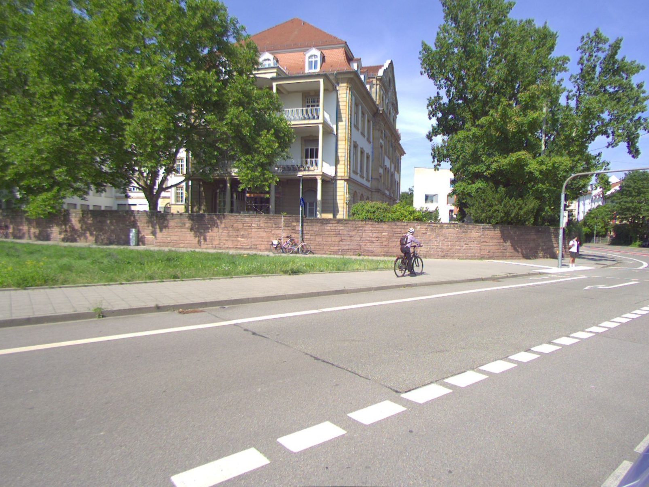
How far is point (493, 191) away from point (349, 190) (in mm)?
14163

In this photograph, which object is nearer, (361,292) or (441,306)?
(441,306)

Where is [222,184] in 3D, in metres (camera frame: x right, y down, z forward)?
(-9.42, -5.28, 38.05)

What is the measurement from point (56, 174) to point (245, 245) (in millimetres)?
15458

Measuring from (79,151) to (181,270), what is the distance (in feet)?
71.8

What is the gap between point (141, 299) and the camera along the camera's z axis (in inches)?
341

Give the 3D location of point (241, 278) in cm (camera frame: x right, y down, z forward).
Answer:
(-248, 100, 1219)

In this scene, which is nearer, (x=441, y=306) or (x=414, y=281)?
(x=441, y=306)

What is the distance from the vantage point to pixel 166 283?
35.3 ft

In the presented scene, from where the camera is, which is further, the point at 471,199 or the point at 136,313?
the point at 471,199

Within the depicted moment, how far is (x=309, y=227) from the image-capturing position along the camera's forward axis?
81.8 feet

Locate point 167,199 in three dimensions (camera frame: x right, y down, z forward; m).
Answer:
(-26.63, -7.18, 69.88)

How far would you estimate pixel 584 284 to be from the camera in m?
14.0

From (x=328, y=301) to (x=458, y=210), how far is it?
170ft

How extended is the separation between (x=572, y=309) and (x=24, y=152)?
27.9 metres

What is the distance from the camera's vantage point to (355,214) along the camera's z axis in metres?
25.3

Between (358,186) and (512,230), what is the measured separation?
17.3 metres

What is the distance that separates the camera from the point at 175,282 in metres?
11.0

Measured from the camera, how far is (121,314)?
25.6 ft

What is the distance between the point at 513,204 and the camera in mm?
25285

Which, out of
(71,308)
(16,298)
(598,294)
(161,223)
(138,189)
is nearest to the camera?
(71,308)

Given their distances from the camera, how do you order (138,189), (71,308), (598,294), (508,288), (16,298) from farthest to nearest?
(138,189), (508,288), (598,294), (16,298), (71,308)

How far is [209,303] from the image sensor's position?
29.1 ft
